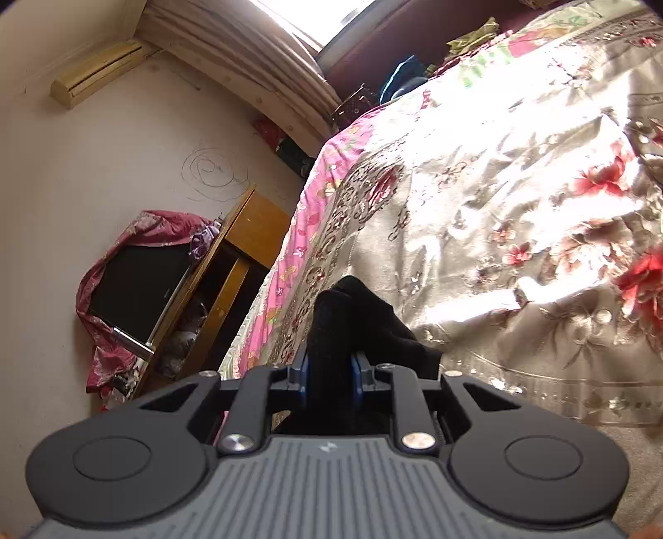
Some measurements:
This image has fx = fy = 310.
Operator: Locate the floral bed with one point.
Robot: (519, 187)
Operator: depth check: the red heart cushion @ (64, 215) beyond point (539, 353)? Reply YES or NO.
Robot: I'd need a view that shows the red heart cushion, and this one doesn't.
